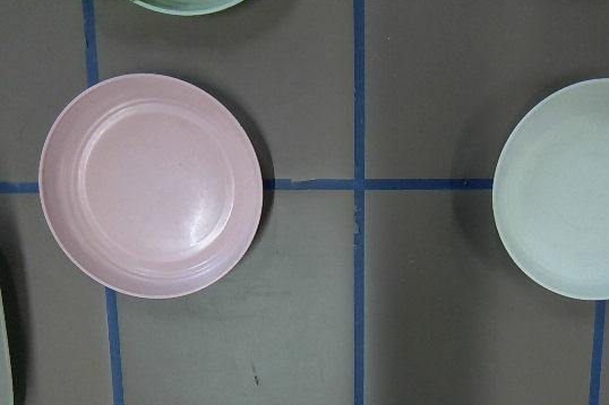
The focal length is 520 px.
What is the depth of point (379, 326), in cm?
52.4
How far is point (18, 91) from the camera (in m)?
0.480
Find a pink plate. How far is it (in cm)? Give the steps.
Pixel: (149, 178)
Opposite edges: (69, 104), (232, 268)
Apparent size = √((232 - 69)² + (268 - 104)²) = 231 px
Actual size ≈ 20.1 cm
Depth = focal length · actual size / apparent size = 520 · 20.1 / 231 = 45.2 cm
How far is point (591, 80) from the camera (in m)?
0.461
